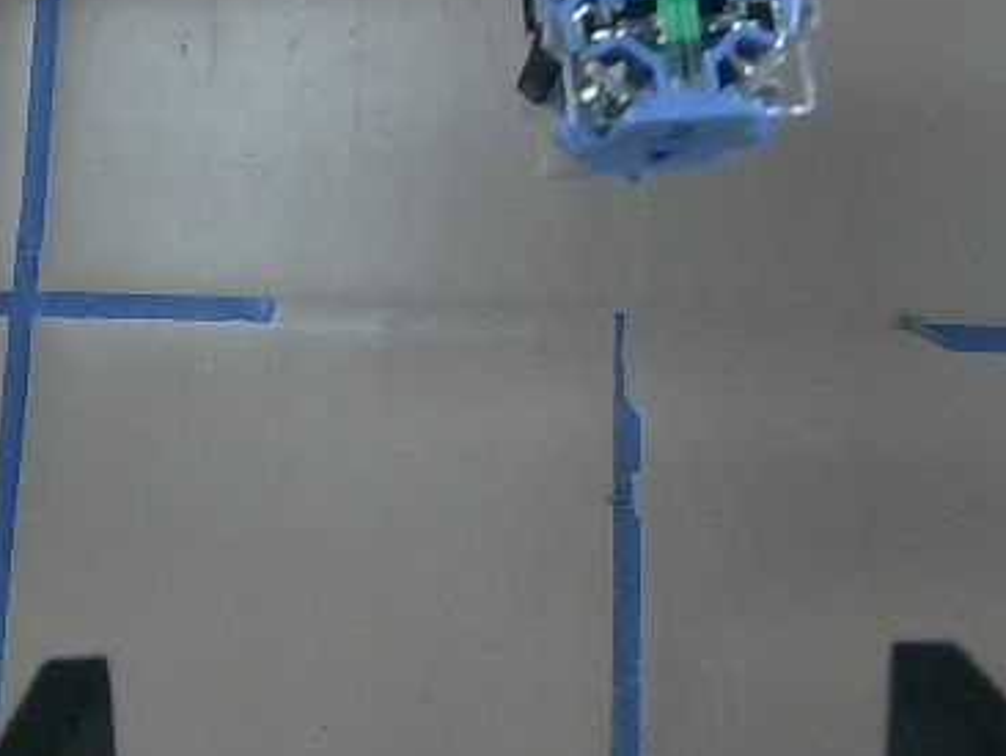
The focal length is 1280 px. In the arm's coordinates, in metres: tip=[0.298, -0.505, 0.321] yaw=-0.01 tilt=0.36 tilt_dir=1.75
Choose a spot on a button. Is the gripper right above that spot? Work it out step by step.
Button: pixel (655, 4)
Going straight down, the gripper lands at: (502, 582)
Gap right in the picture: about 0.038 m
Gap up in the picture: about 0.124 m
Picture right, in the arm's axes = (cos(yaw), sin(yaw)) = (cos(-0.01), sin(-0.01)) = (1.000, -0.010)
Picture up, in the arm's axes = (-sin(yaw), cos(yaw)) = (0.010, 1.000)
Move = gap right * picture right + gap up * picture up = 0.038 * (1.000, -0.010) + 0.124 * (0.010, 1.000) = (0.039, 0.124) m
Goal = tip + move = (0.298, -0.505) + (0.039, 0.124) = (0.337, -0.381) m
Distance to move = sqrt(0.039^2 + 0.124^2) = 0.130 m
Lined up (within 0.02 m)? 0.130 >= 0.02, so no
